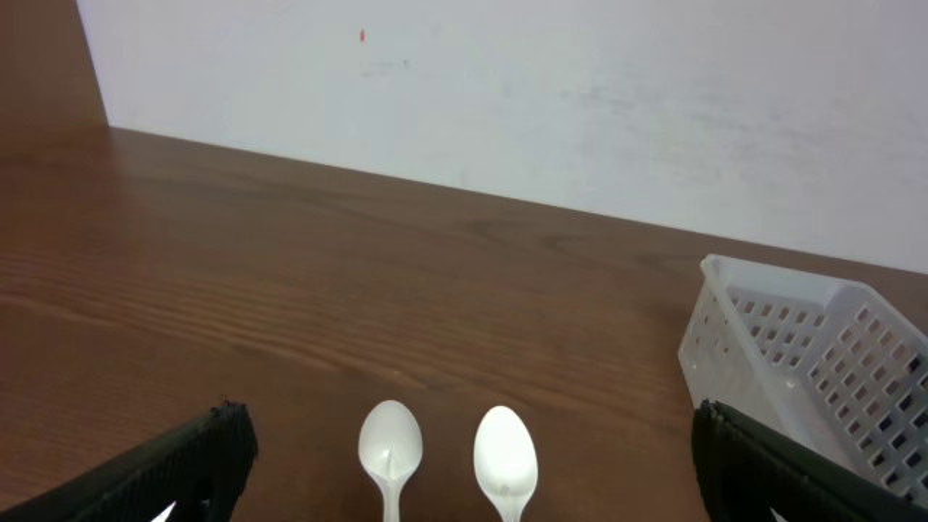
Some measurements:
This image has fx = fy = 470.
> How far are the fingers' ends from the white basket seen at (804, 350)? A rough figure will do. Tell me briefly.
The white basket sits 0.40 meters from the gripper's fingertips.
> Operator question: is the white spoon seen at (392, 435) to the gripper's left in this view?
yep
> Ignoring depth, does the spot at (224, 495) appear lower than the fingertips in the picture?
Yep.
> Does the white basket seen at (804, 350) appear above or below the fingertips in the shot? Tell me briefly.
The white basket seen at (804, 350) appears above the fingertips in the shot.
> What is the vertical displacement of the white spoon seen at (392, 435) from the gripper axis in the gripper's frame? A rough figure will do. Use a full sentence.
The vertical component of the white spoon seen at (392, 435)'s offset from the gripper axis, in the wrist image, is 0.14 meters down.
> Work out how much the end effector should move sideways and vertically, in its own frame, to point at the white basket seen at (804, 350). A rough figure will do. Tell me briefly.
Go 0.27 meters right and 0.16 meters down.
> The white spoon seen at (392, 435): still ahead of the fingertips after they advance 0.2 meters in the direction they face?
nope
